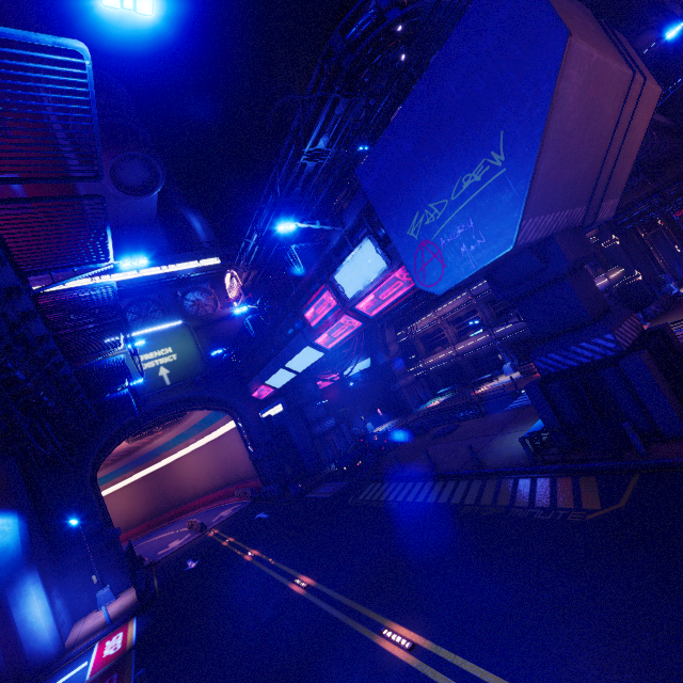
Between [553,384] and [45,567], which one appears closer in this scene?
[553,384]

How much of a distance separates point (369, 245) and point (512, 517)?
1113cm

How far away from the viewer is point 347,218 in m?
15.3

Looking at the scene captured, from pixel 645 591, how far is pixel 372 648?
610 cm

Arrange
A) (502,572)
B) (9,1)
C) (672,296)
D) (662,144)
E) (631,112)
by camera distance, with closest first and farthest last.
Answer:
(502,572), (631,112), (662,144), (672,296), (9,1)

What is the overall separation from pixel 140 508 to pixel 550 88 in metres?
64.8

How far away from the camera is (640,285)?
30688mm

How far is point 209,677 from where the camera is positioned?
34.5 ft

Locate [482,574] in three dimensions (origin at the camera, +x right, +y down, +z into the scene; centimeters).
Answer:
(377, 622, 911)

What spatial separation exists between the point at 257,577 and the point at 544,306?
56.5 ft

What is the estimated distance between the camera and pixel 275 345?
25875 mm

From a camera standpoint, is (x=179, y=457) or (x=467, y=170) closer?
(x=467, y=170)

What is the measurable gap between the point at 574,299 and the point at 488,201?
16.7 ft

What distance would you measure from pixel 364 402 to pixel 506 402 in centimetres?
1933

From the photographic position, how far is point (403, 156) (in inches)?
476

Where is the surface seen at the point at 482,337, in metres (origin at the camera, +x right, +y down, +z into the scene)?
(14.16, -0.37, 34.19)

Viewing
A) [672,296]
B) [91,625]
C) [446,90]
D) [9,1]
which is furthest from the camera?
[9,1]

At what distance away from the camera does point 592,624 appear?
21.2 feet

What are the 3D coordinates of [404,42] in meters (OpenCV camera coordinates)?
(3.60, -16.97, 19.36)

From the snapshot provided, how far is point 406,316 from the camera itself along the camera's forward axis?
3853 centimetres

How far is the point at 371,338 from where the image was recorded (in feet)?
137

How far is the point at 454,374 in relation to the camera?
39.8m
